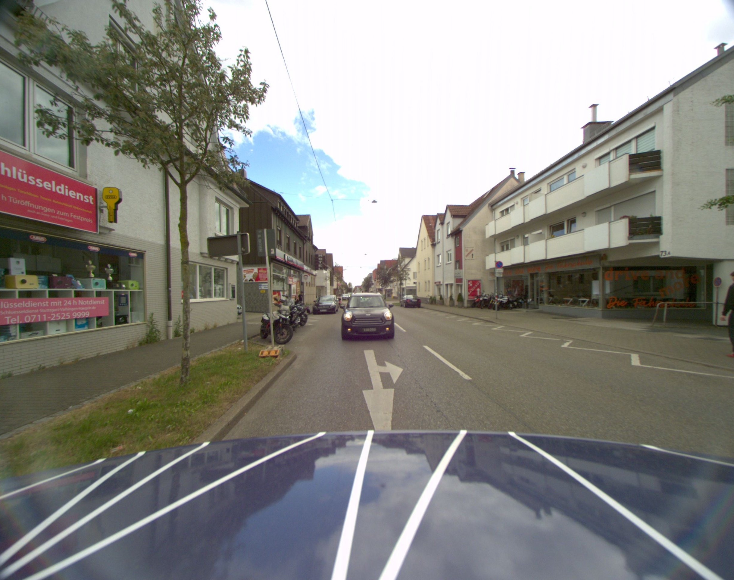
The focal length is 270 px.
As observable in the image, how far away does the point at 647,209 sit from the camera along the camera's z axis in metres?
11.8

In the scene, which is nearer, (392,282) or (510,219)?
(510,219)

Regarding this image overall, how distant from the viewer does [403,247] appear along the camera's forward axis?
191ft

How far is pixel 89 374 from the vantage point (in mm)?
5530

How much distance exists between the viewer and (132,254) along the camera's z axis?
759cm

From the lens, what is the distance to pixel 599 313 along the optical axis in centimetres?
1400

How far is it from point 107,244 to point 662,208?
19.1m

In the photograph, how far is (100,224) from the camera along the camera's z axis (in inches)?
250

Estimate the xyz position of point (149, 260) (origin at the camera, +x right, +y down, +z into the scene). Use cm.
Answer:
(-637, -86, 818)

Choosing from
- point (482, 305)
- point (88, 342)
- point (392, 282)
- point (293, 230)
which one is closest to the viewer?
point (88, 342)

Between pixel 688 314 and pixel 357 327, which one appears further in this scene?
pixel 688 314

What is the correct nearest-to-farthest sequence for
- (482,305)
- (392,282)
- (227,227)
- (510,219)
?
1. (227,227)
2. (510,219)
3. (482,305)
4. (392,282)

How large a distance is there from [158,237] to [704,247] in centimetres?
1971

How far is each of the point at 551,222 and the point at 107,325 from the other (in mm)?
21785

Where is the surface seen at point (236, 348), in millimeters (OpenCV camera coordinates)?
(-3862, 1749, 8172)

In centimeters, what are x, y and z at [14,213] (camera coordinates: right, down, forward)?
(-593, -128, 474)

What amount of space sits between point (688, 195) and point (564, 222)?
24.8ft

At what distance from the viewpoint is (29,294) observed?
17.3 ft

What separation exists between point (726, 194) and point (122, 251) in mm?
20770

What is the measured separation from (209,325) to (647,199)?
63.7 feet

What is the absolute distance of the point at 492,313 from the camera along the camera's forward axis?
18555mm

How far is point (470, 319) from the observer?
1705 centimetres

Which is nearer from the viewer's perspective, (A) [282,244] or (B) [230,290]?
(B) [230,290]
